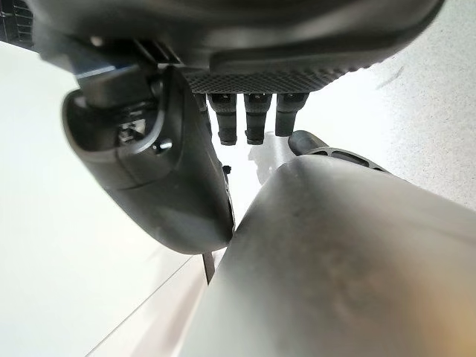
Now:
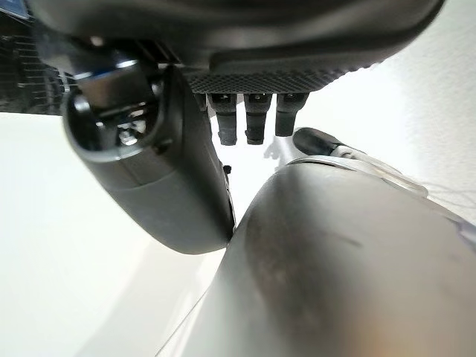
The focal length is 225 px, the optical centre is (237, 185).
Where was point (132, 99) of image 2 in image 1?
on the gripper
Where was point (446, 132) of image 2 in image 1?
[431, 165]
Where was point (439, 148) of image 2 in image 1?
[422, 178]
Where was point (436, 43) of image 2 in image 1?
[442, 77]
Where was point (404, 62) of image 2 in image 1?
[409, 88]
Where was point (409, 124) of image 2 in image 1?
[399, 150]
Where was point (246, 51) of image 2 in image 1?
on the gripper
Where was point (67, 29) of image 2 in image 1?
on the gripper
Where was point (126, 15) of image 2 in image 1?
on the gripper
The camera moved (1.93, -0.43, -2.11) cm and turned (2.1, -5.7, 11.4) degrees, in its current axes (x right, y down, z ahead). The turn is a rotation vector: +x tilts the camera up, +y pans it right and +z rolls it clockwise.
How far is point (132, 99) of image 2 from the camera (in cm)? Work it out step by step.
Same point in image 1: it moves with the camera, so can't triangulate
Depth ~ 5.0 cm
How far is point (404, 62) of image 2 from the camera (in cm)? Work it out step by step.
Same point in image 1: (409, 88)
Lens distortion: small
Corrected for the turn = (409, 88) rotated by (-2.1, 5.7, -11.4) degrees = (419, 54)
Disparity in x = 419 - 404 = 15 px
Pixels from centre = 419 - 237 = 182 px
Depth = (focal length * move right - pixels from centre * move ahead) / disparity = (225 * 1.93 - 182 * (-2.11)) / 15 = (434.25 - (-384.02)) / 15 = 818.27 / 15 = 54.6 cm
